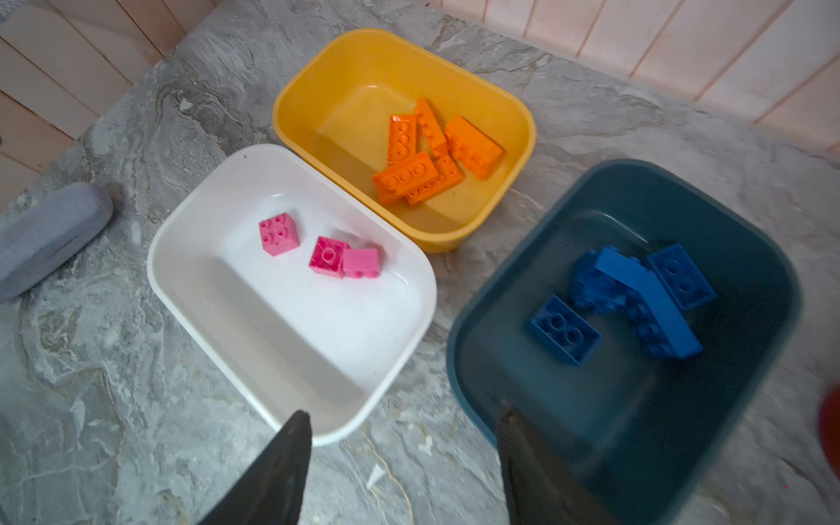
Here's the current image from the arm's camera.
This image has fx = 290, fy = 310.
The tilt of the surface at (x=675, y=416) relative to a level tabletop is 84 degrees.
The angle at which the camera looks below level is 72 degrees.
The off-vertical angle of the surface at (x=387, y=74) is 10 degrees.
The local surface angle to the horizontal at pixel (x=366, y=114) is 2 degrees.
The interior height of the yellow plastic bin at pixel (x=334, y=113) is 6.2 centimetres.
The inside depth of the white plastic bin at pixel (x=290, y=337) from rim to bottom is 6.3 centimetres.
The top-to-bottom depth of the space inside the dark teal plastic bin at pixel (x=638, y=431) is 6.4 centimetres.
